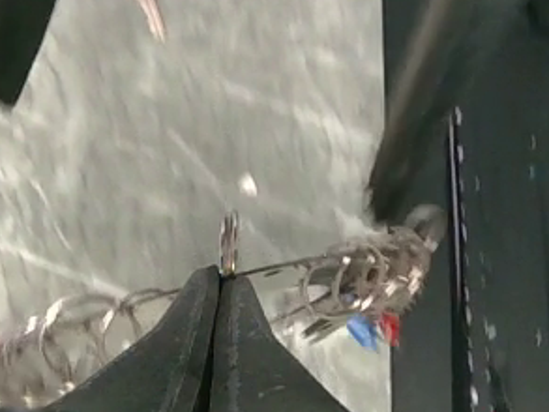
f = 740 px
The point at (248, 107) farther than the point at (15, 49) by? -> The point at (248, 107) is more remote from the camera than the point at (15, 49) by 28.2 cm.
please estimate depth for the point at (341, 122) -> From where the picture was taken, the point at (341, 122) is about 39.4 cm away.
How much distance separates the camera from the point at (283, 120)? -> The distance between the camera and the point at (283, 120) comes out to 39.7 cm.
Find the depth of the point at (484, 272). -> The point at (484, 272) is at a depth of 37.0 cm.
